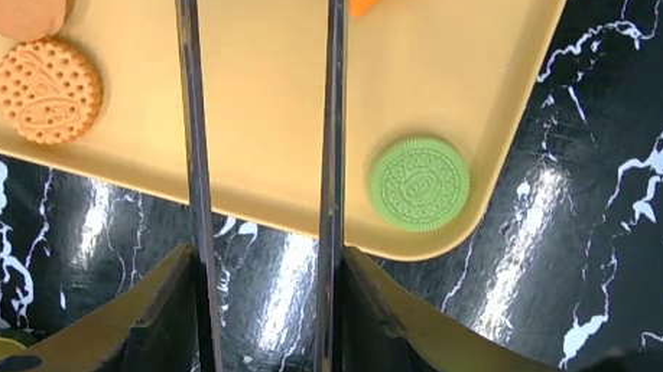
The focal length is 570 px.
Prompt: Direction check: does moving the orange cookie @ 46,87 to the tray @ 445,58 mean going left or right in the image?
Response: right

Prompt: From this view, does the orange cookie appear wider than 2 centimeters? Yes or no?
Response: yes

